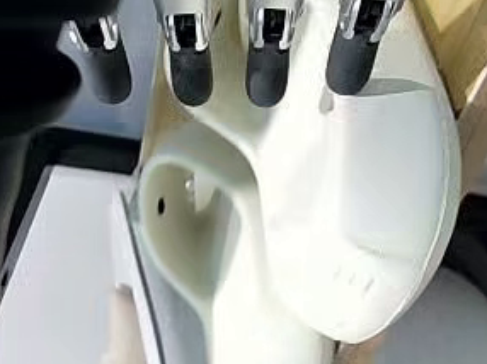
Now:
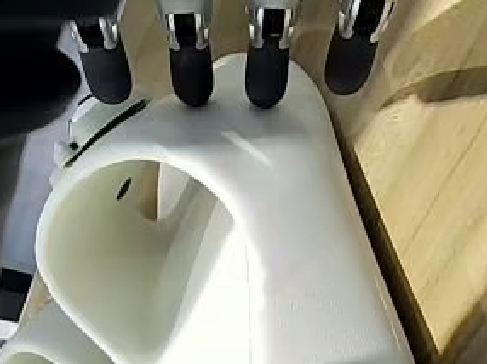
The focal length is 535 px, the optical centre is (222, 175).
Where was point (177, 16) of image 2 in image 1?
on the gripper
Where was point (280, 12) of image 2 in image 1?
on the gripper
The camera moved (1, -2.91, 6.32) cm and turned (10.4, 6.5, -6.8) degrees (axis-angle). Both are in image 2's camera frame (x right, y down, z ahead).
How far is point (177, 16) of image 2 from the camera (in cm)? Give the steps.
Match in image 1: it moves with the camera, so can't triangulate
Estimated depth ≈ 12.6 cm
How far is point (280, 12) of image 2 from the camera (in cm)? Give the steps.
Match in image 1: it moves with the camera, so can't triangulate
Estimated depth ≈ 12.0 cm
